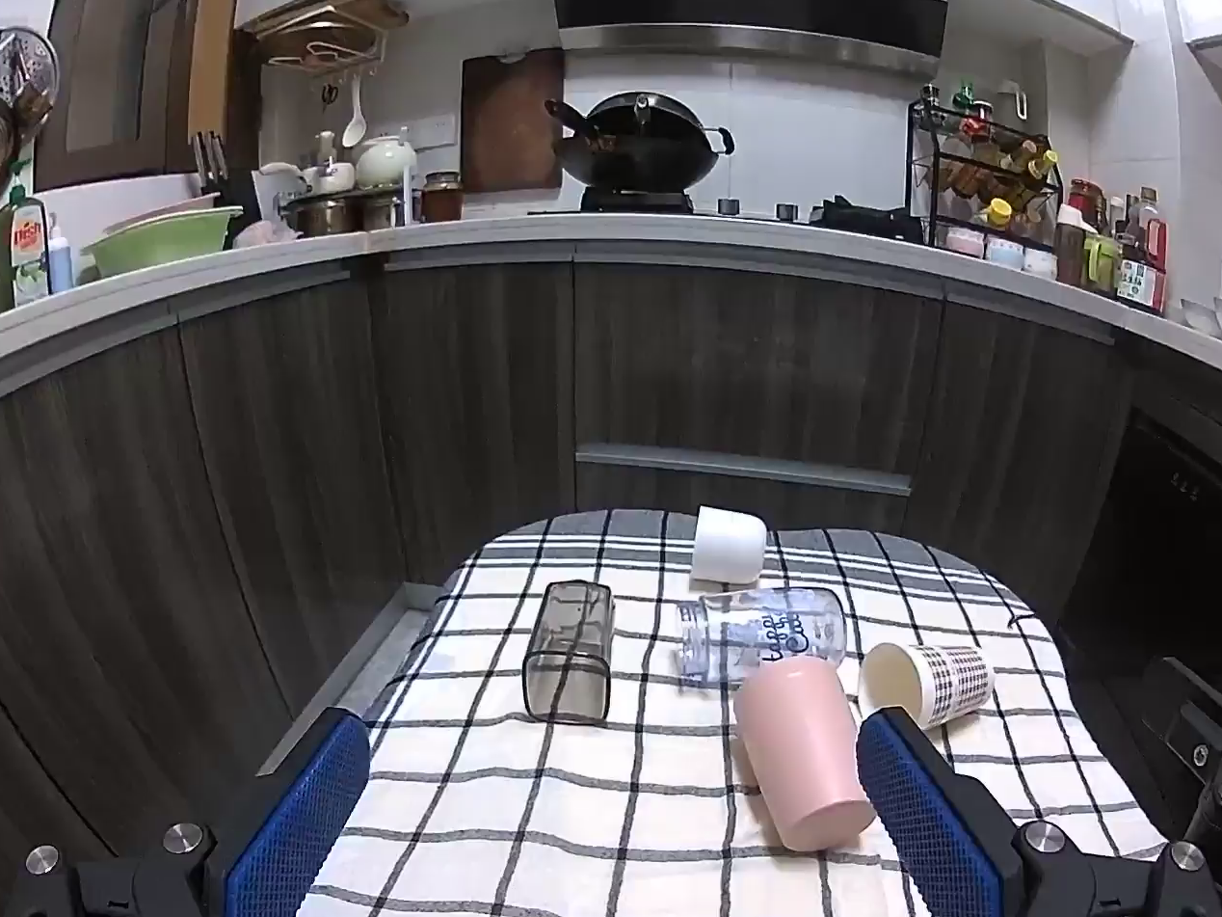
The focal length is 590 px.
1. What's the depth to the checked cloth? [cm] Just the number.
28.3
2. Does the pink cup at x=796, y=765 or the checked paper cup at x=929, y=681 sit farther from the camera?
checked paper cup
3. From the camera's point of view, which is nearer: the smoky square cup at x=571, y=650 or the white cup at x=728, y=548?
smoky square cup
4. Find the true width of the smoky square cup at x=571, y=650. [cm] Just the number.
5.5
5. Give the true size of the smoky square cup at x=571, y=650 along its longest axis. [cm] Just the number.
10.4
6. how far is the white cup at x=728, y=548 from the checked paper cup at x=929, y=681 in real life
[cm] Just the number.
22.5
